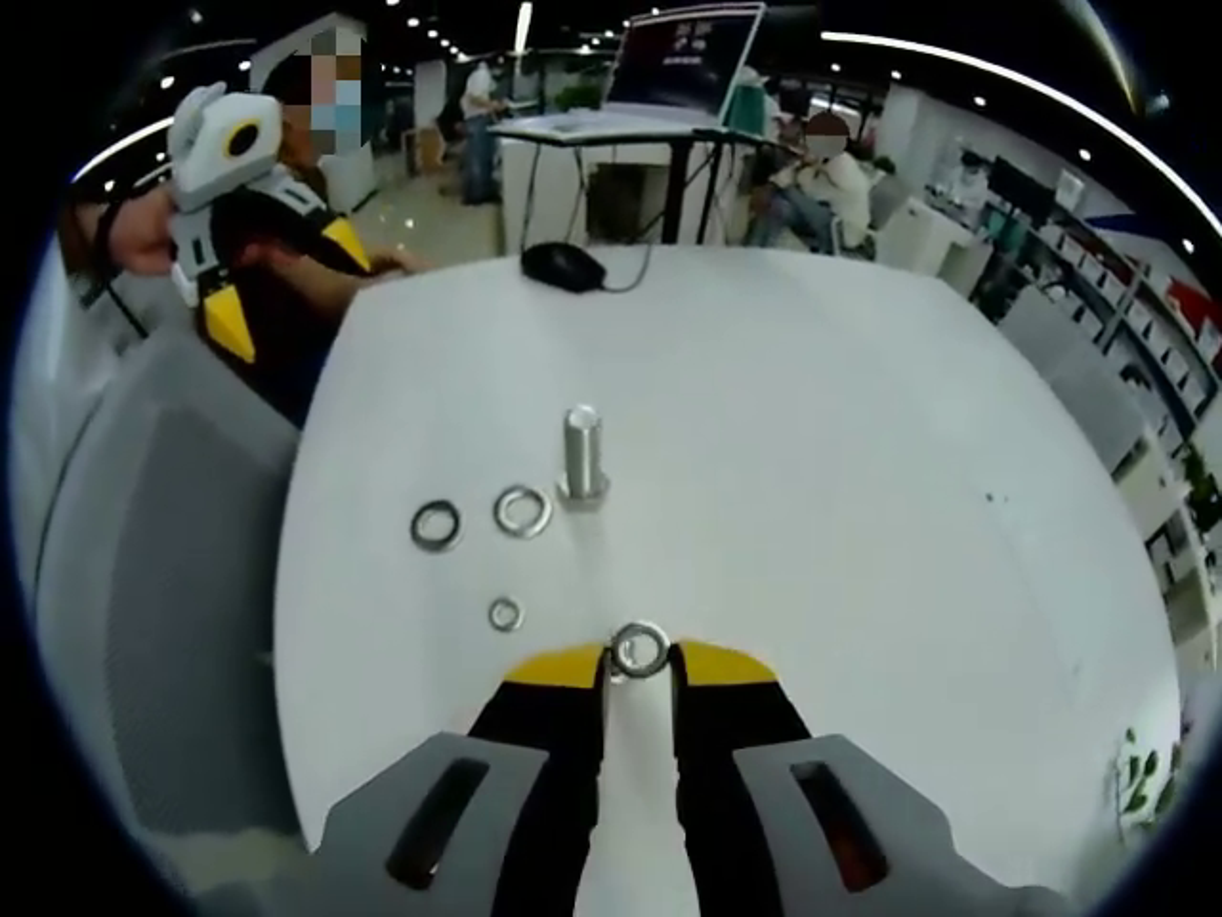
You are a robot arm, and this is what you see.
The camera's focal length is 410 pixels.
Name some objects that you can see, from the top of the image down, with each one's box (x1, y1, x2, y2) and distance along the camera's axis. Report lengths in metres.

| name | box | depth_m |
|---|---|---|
| gray chair | [869, 174, 913, 231] | 1.496 |
| black computer mouse | [521, 243, 607, 292] | 0.397 |
| silver metal bolt | [559, 405, 609, 508] | 0.230 |

